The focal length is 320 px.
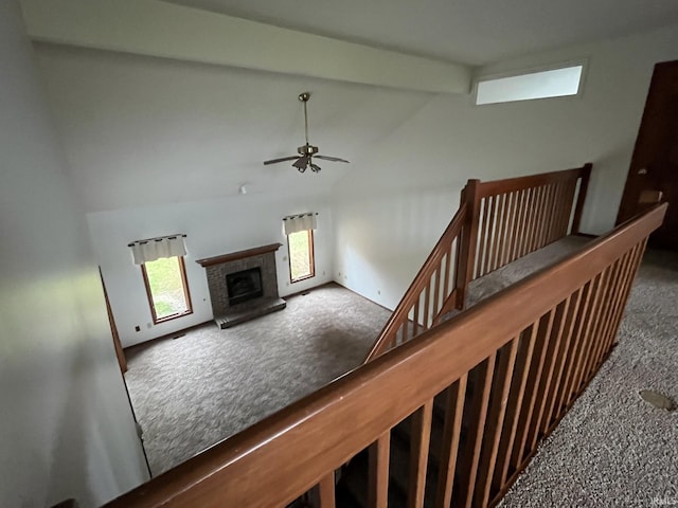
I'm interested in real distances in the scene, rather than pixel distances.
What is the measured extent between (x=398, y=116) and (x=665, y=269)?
3.81 meters

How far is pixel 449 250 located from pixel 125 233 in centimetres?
553

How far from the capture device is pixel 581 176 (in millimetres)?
3422

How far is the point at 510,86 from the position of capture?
3.96m

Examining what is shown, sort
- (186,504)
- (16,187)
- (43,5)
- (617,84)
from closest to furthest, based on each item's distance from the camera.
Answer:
(186,504), (16,187), (43,5), (617,84)

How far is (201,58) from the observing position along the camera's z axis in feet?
7.93

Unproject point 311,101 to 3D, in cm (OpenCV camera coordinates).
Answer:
(-33, -189, 394)

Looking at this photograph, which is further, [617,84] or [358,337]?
[358,337]

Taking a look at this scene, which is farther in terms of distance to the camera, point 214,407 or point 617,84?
point 214,407

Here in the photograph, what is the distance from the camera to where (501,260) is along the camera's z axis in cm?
282

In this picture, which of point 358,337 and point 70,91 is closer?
point 70,91

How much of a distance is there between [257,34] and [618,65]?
11.2 feet

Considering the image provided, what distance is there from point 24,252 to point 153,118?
3105 mm

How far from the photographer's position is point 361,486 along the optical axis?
6.67 ft

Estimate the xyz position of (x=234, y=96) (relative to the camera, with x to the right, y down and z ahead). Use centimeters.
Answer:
(-112, -169, 343)

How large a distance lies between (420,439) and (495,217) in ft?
8.02

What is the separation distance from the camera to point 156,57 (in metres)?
2.65

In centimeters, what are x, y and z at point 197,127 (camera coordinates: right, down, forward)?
(-166, -149, 375)

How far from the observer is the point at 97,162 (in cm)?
386

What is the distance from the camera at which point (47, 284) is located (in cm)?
98

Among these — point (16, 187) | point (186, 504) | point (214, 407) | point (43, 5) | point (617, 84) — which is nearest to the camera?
point (186, 504)

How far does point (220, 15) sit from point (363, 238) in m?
5.05

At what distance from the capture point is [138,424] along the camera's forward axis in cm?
386
